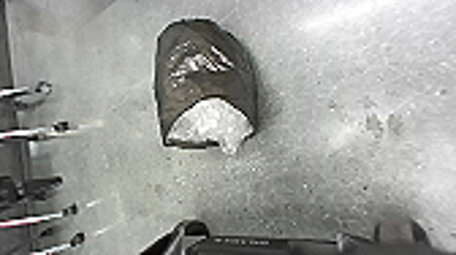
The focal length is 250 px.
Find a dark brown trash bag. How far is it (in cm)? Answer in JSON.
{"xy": [215, 74], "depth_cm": 55.6}
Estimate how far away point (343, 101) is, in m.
0.566
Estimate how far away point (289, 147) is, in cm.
64.5
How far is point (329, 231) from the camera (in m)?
0.596
